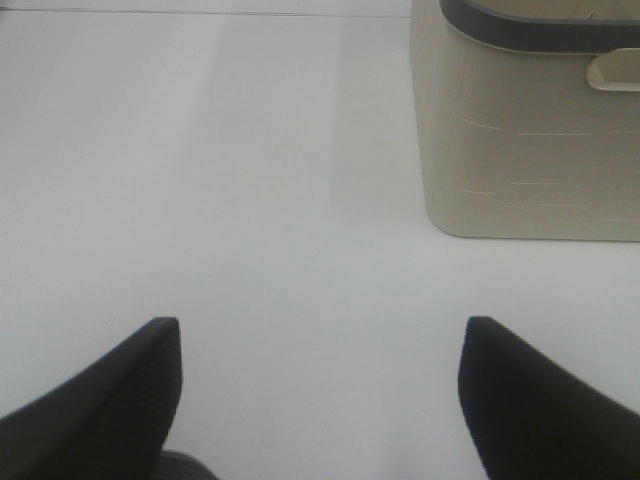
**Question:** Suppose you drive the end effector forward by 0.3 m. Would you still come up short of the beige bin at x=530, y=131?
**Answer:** no

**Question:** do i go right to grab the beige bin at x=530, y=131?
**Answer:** yes

